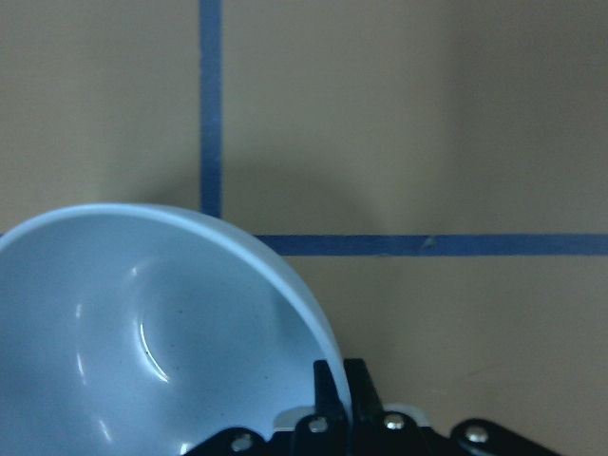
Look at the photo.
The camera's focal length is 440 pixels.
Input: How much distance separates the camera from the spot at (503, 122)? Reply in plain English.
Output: About 19.5 cm from the camera.
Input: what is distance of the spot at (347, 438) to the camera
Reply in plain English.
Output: Its depth is about 11.4 cm.
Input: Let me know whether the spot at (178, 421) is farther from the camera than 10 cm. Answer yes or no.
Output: Yes.
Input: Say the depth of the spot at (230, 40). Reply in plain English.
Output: Approximately 19.3 cm.
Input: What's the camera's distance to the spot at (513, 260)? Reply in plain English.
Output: Estimated at 20.4 cm.
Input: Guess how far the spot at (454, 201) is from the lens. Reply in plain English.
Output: Looks like 20.1 cm.
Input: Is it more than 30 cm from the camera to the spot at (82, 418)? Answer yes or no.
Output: No.
